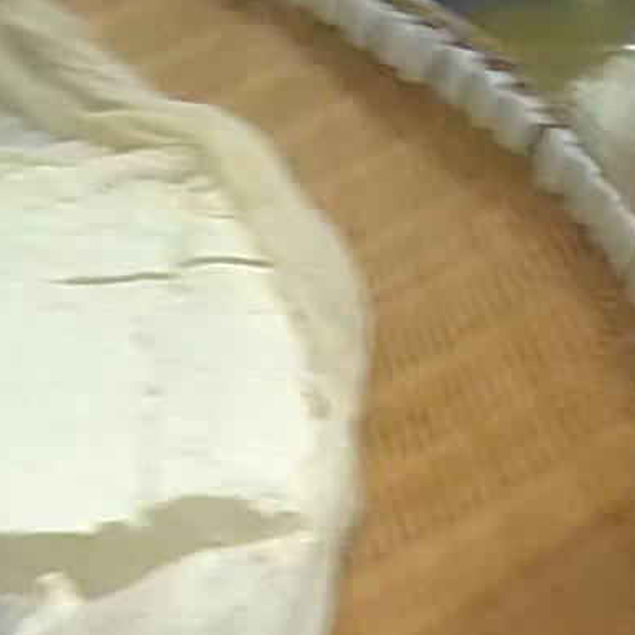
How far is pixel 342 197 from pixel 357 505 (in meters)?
0.15

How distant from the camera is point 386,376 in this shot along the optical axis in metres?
0.38

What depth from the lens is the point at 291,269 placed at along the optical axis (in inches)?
16.25

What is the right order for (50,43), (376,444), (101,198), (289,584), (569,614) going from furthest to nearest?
(50,43), (101,198), (376,444), (289,584), (569,614)

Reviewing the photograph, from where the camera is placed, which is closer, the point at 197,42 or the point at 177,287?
the point at 177,287

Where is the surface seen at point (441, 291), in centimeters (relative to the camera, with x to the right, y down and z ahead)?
(5.1, -1.1, 39.1)

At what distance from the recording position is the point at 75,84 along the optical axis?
509mm

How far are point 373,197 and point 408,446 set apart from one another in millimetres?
126

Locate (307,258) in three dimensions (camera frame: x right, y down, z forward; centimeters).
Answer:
(-0.4, -2.6, 41.4)

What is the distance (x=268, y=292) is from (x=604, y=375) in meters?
0.15

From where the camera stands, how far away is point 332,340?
393 mm

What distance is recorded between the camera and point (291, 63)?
1.572 ft

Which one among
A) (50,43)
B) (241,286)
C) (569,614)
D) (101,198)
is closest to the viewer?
(569,614)

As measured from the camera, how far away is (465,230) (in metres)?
0.40

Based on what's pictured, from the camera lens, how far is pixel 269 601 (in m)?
0.32

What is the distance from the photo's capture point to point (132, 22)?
1.702ft

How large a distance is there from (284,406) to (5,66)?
10.91 inches

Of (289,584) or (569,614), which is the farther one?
(289,584)

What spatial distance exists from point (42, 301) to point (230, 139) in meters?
0.11

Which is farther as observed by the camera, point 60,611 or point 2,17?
point 2,17

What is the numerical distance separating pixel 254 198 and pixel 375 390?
0.11 m

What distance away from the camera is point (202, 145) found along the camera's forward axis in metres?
0.44

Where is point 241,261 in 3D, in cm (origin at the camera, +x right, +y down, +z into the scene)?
(-3.3, -2.5, 41.9)
